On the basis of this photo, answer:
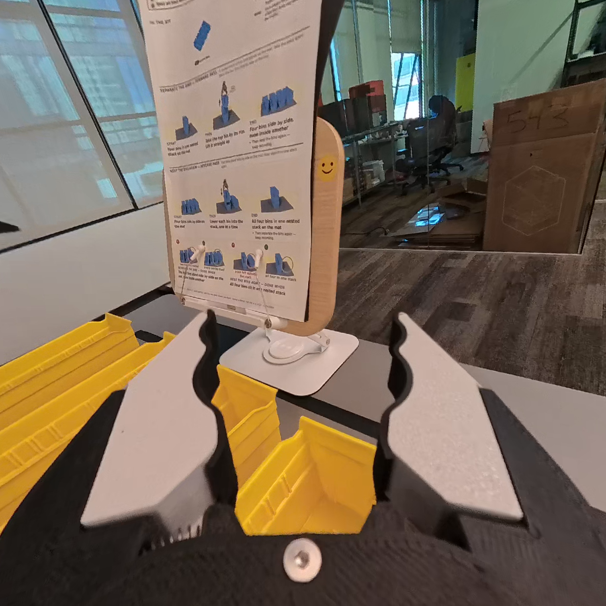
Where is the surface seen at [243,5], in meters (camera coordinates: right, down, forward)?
(-0.064, -0.321, 0.391)

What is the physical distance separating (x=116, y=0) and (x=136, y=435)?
13.068 ft

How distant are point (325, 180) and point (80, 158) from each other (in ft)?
10.414

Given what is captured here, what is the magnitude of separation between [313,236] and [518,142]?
2379mm

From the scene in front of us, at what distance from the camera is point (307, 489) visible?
303mm

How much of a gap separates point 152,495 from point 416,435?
0.057 m

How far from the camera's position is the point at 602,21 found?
166.86 inches

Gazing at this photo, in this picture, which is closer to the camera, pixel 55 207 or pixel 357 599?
pixel 357 599

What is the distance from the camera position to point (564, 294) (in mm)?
1798

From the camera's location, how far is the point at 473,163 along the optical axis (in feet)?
16.777

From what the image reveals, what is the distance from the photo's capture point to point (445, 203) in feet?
10.809

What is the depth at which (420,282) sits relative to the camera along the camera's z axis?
228.2 cm

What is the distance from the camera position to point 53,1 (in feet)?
8.468

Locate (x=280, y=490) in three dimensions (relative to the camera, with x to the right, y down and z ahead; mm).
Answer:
(-19, 169, 274)

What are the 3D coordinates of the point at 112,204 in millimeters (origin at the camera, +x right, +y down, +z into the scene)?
(-1652, -832, 2954)

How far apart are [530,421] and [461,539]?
39.8 cm

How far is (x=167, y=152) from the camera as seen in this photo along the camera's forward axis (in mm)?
510

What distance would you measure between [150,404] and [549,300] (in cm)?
219.3

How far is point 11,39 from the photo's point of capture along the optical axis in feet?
7.937

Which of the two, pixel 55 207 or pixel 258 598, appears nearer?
pixel 258 598
